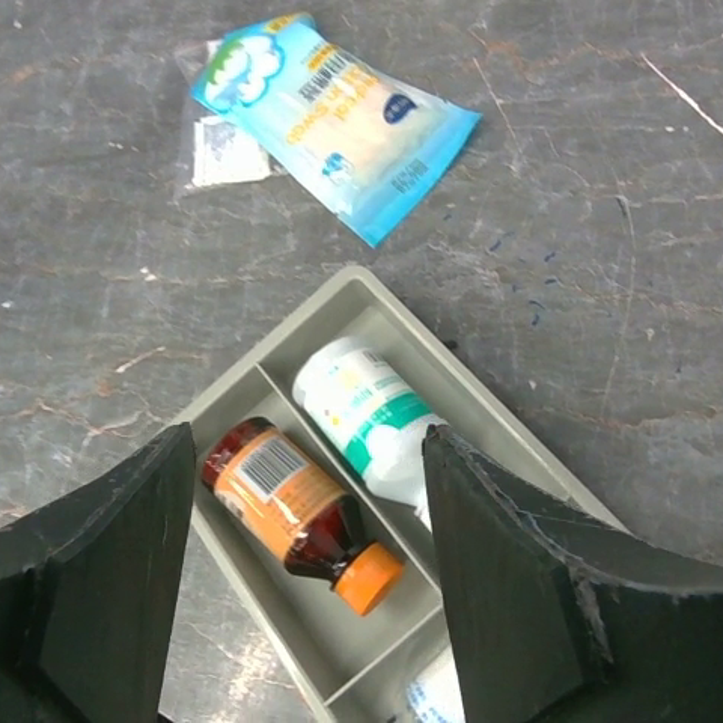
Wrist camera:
The gripper needs to line up with the bottle seen at 292,505; what side-to-side move does that take, in centimetres? Leave out the unit. Positive means right.

-0.8

Sideways, where's the packet seen at 363,136 compared to the fingertips, in centimetres? Leave out the unit. Count right as positive.

2.9

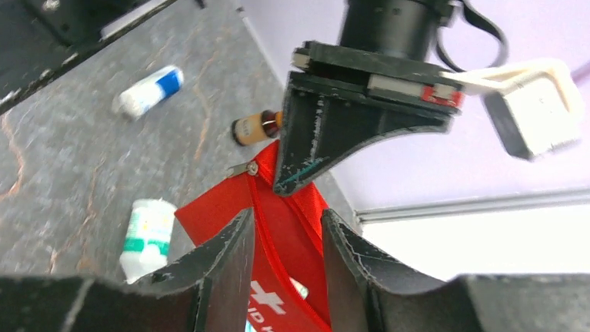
The gripper needs to line up with the red pouch; what side-to-side move does that take, in centimetres? Leave out the unit. Positive means right.

-0.2

Sideways, where's the bottle seen at 255,128 compared to the fingertips, in centimetres? Leave out the unit. Count right as positive.

-5.2

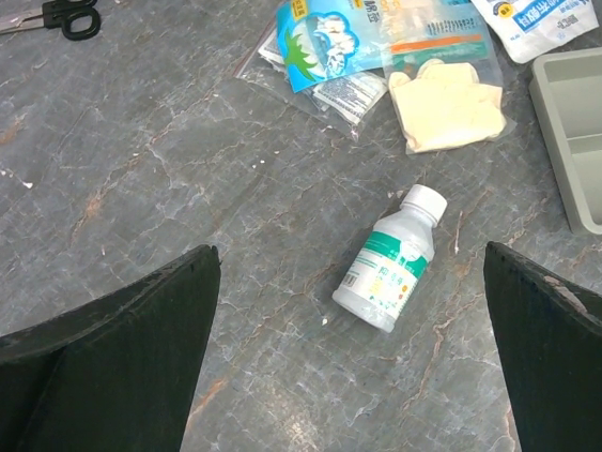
The gripper needs to line up with the white bottle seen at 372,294; what side-to-side move does that take, in centimetres? Leave out the unit. Positive means right.

1.3

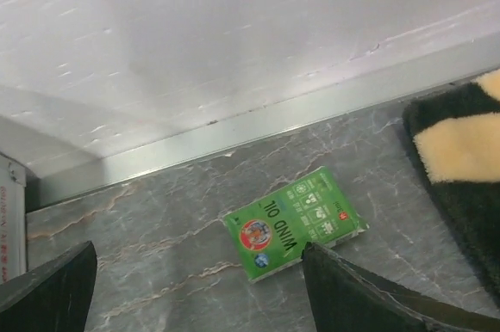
The gripper needs to line up with the packet; what side-to-side move does that take, in centimetres? Leave out the unit. Positive means right.

4.9

